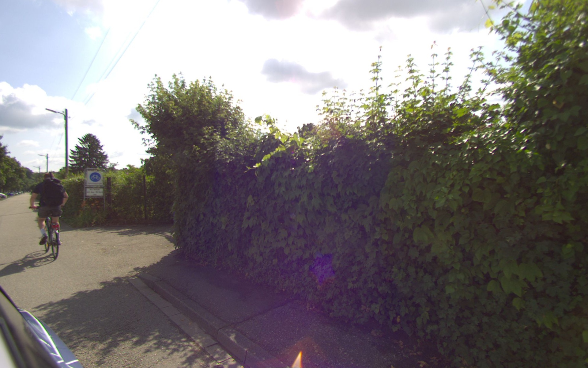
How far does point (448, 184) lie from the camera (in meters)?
2.28

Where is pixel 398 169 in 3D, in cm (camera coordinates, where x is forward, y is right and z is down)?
(262, 94, -11)

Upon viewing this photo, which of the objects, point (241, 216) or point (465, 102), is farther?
point (241, 216)

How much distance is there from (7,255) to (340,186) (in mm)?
8413

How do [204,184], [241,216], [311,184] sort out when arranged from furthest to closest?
[204,184] > [241,216] > [311,184]

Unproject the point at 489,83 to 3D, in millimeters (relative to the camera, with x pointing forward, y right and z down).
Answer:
(2220, 1455, -702)

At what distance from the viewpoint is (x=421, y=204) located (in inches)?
92.9

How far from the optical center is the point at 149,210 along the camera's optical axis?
1146 cm

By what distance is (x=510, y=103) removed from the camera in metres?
2.19

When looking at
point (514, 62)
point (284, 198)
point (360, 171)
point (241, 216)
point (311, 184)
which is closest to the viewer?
point (514, 62)

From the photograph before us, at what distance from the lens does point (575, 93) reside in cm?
162

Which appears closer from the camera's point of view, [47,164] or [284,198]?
[284,198]

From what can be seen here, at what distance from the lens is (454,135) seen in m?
2.48

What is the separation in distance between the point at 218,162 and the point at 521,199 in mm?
3982

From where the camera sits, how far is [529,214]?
1870mm

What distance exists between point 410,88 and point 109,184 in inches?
498

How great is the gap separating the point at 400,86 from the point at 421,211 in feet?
3.31

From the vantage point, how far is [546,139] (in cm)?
176

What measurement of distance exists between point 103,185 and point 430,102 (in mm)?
13223

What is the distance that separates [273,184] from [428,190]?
7.10 feet

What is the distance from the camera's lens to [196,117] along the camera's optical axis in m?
5.51

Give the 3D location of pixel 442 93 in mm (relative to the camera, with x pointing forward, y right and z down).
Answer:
(2709, 1362, -773)
